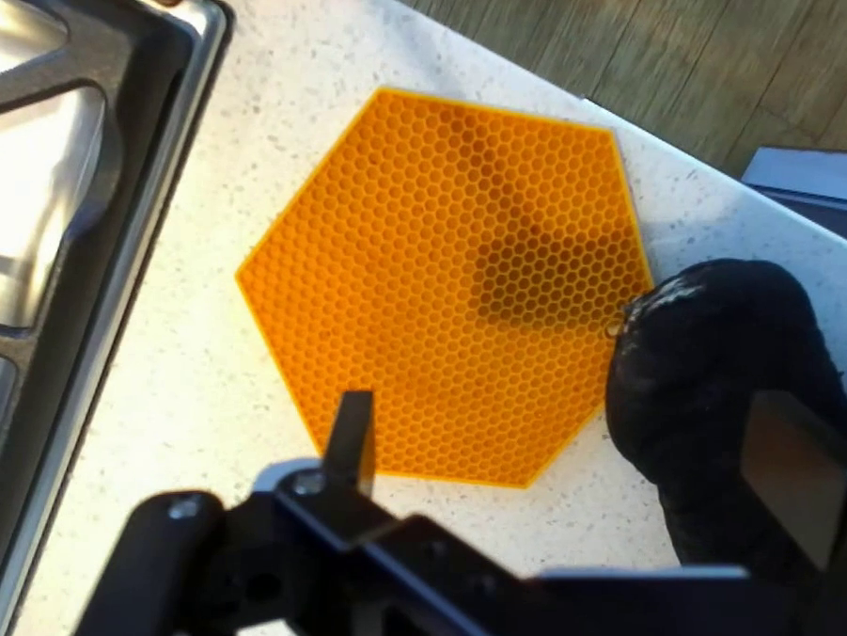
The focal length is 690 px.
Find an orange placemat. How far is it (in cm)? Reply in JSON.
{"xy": [444, 271], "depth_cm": 29.3}
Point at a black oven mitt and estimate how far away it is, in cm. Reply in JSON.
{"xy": [719, 341], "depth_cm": 27.9}
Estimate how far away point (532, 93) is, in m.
0.282
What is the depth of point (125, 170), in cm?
24.5
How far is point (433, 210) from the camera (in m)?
0.285
